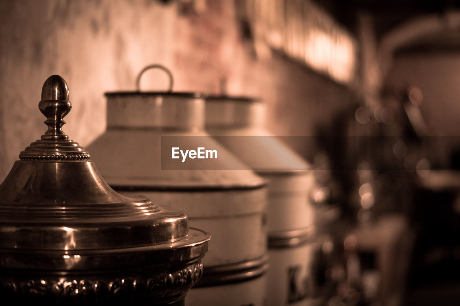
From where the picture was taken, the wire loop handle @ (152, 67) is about 909 millimeters away.
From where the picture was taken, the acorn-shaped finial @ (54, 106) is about 671 millimeters away.
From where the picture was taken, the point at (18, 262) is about 605 millimeters away.
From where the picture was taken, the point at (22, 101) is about 965 millimeters away.
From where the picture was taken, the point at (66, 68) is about 1066 millimeters away.
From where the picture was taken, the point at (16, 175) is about 657 millimeters away.
